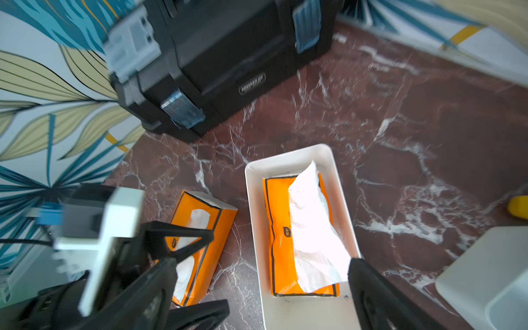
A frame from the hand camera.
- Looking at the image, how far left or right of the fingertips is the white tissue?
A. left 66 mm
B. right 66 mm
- B.
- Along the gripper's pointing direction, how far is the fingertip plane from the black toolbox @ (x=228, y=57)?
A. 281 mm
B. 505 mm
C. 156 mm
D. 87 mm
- A.
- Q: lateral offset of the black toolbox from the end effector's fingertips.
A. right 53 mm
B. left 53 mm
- B.
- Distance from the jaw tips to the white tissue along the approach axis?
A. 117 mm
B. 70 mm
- A.
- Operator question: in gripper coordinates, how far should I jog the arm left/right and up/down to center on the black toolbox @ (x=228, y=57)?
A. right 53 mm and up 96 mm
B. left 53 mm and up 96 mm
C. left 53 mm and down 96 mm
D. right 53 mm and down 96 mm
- B.
